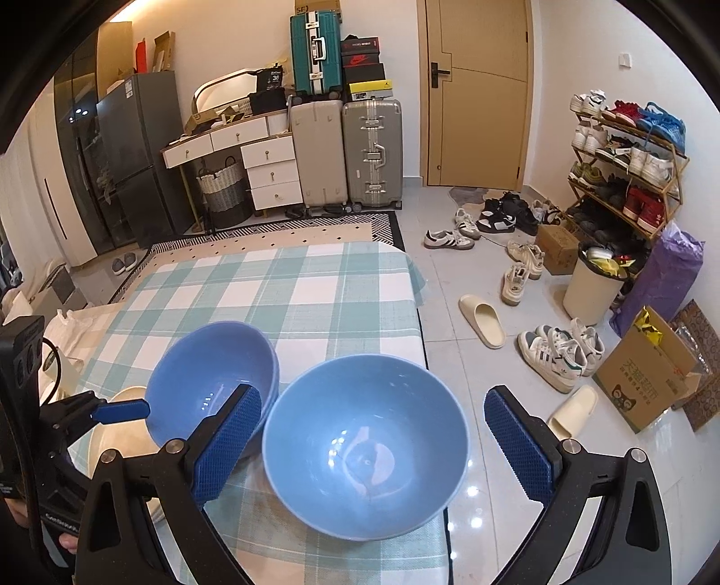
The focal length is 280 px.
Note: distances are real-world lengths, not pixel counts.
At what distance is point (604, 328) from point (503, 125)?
5.799 ft

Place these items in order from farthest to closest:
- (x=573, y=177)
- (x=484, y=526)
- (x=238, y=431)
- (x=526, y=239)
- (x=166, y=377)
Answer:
1. (x=526, y=239)
2. (x=573, y=177)
3. (x=484, y=526)
4. (x=166, y=377)
5. (x=238, y=431)

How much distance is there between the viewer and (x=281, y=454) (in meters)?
0.206

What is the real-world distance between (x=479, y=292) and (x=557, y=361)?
0.479 meters

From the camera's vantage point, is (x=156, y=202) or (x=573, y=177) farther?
(x=156, y=202)

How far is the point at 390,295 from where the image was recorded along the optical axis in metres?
0.459

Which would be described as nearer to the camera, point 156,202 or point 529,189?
point 156,202

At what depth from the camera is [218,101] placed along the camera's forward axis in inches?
53.36

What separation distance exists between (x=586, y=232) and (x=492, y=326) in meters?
0.858

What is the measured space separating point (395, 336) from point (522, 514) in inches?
24.80

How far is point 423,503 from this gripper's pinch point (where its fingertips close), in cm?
14.3

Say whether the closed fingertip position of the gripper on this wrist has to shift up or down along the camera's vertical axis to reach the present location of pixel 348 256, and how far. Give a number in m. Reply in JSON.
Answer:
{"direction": "up", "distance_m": 0.146}

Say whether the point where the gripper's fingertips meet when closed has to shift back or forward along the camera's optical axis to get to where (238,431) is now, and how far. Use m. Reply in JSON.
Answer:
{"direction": "back", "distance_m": 0.036}

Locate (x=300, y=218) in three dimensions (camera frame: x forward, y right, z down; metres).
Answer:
(1.733, -0.485, -0.616)

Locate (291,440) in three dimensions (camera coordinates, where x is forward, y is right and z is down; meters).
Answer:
(0.224, -0.074, 0.118)

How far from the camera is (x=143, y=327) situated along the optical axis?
0.434 m

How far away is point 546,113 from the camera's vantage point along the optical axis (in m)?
1.403

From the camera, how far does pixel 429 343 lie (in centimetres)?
95.2

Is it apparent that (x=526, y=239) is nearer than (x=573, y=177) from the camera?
No

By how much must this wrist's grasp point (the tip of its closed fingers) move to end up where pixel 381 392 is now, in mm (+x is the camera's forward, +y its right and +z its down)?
(143, 8, 47)

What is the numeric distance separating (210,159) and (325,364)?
206.3 cm

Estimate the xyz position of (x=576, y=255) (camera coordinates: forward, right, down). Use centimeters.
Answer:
(111.6, 104.5, -28.6)

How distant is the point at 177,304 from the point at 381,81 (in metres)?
1.632

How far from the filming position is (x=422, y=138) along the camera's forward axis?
1.837m

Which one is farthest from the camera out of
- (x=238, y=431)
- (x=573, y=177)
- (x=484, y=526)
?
(x=573, y=177)

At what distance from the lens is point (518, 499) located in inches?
20.99

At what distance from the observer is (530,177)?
1.960 metres
